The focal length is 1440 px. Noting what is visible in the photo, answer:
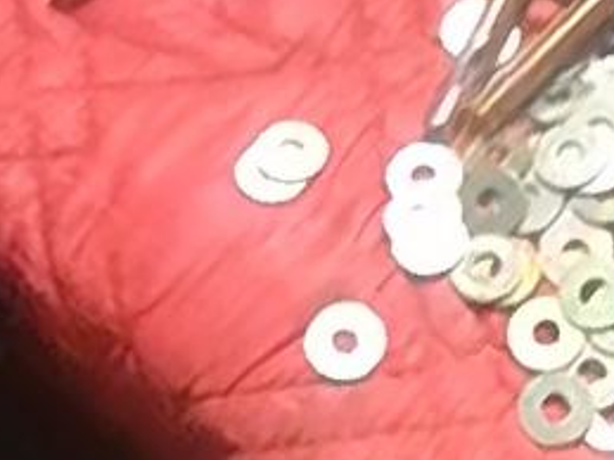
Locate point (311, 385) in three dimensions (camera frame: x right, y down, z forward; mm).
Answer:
(2, 44, 414)

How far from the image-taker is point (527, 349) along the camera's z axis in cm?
41.1

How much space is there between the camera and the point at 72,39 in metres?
0.475

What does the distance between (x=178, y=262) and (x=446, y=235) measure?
7.9 centimetres

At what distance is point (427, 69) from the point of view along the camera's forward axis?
1.498 ft

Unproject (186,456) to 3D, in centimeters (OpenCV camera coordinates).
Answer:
(-3.5, 6.7, 43.0)

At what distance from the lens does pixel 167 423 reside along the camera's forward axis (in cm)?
43.1

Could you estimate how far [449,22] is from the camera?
0.462 metres

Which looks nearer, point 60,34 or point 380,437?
point 380,437

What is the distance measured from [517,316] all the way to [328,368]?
0.187 feet

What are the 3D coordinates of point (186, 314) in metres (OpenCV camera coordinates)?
(-0.035, 0.024, 0.425)

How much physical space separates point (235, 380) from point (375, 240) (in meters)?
0.058

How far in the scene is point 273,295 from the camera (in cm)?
42.4

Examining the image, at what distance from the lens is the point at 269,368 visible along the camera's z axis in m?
0.417

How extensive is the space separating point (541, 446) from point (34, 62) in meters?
0.203

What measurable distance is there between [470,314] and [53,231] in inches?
5.04

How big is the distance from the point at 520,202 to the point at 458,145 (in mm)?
29

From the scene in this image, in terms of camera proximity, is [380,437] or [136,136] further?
[136,136]

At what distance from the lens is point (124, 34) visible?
47.3cm

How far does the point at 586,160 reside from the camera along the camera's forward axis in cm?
42.8
